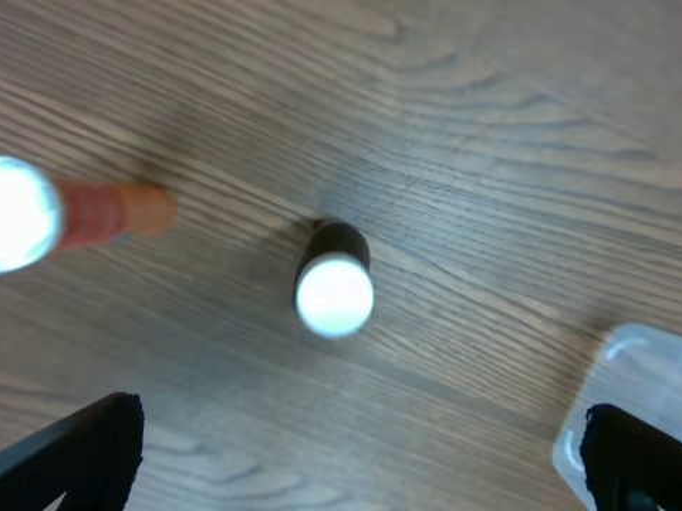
The gripper's remaining advance to be level with the white ribbed cap near (336, 293) is 0.079 metres.
Lining my fingers up with the white ribbed cap near (336, 293) takes a sideways move of 0.009 metres left.
